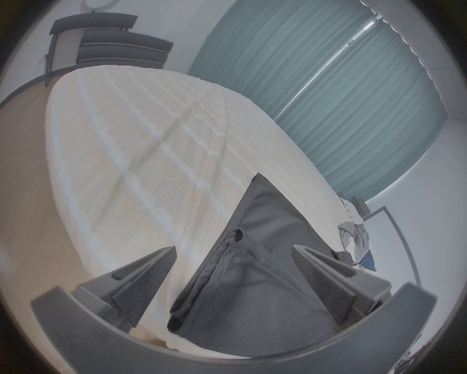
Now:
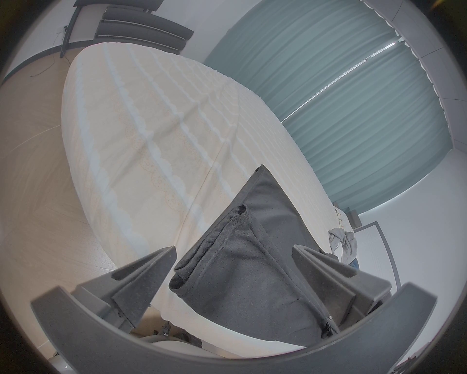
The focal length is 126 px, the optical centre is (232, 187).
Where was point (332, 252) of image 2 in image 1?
[344, 249]
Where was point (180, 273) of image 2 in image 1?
[176, 316]
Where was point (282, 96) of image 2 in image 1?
[271, 93]
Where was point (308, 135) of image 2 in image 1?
[303, 129]
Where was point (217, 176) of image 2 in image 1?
[207, 197]
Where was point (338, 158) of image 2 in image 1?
[337, 148]
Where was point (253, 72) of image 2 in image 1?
[239, 74]
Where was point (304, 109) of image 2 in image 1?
[295, 103]
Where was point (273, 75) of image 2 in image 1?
[259, 74]
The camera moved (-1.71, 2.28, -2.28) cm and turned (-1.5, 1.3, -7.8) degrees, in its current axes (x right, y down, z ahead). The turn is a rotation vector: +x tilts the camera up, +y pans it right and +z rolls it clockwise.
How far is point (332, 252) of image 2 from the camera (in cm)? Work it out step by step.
In image 1: (344, 249)
Lens distortion: too large to triangulate
Depth ≈ 47.8 cm
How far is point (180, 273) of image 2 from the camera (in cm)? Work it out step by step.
In image 1: (176, 316)
Lens distortion: too large to triangulate
Depth ≈ 10.2 cm
